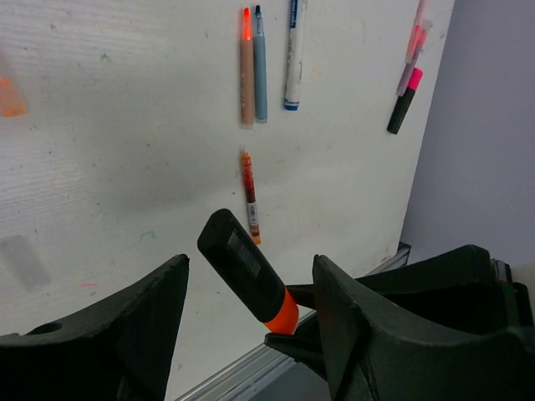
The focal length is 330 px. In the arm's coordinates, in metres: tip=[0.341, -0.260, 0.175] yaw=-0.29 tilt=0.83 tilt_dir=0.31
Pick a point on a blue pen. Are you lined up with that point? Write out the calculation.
Blue pen: at (261, 87)
Going straight down, the gripper lands at: (242, 249)
Offset right in the image ~ 0.139 m
Offset up in the image ~ 0.058 m
Image right, in the arm's axes = (cos(yaw), sin(yaw)) = (cos(-0.29), sin(-0.29)) = (0.958, -0.286)
Image up, in the arm's axes = (-sin(yaw), cos(yaw)) = (0.286, 0.958)
Move = offset right * image right + offset up * image up = 0.139 * (0.958, -0.286) + 0.058 * (0.286, 0.958) = (0.150, 0.016) m
Target = tip + move = (0.341, -0.260) + (0.150, 0.016) = (0.491, -0.244) m
Distance to move = sqrt(0.150**2 + 0.016**2) = 0.151 m
Lined up (within 0.02 m)? 0.151 >= 0.02, so no
